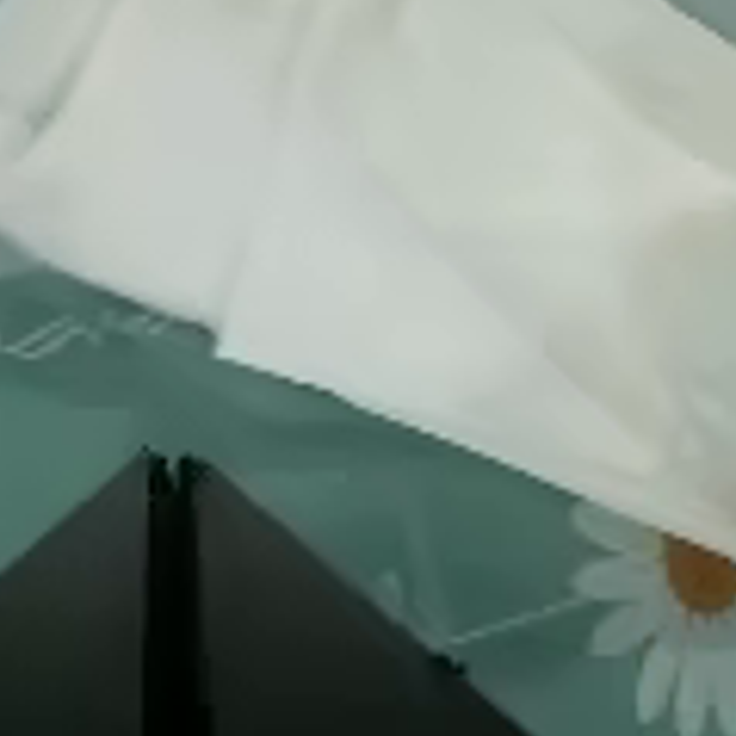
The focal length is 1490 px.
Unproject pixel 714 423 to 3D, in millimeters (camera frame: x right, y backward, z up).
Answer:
(118, -528, -19)

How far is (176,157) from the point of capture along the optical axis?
0.418m

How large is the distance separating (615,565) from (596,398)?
0.181 ft

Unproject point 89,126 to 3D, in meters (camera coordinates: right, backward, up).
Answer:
(-0.076, -0.403, 0.067)

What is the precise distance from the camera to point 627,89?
514 millimetres

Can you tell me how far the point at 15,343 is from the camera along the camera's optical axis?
1.277 feet

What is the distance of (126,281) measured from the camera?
16.07 inches

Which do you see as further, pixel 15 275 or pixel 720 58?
pixel 720 58

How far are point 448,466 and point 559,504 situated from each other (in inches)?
1.80

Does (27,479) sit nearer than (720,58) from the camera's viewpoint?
Yes

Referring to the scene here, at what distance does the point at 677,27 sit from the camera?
53.0 cm

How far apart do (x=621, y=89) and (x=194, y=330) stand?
18.4 cm

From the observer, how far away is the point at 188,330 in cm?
41.9

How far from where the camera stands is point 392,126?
46.1 cm

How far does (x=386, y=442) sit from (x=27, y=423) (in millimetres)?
116

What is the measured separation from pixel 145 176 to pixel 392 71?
9.4 cm

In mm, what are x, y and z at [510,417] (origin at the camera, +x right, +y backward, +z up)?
(44, -476, -15)

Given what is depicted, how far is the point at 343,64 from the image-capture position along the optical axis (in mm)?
452

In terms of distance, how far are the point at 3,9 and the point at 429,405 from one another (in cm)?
17.4

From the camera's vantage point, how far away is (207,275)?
1.383ft
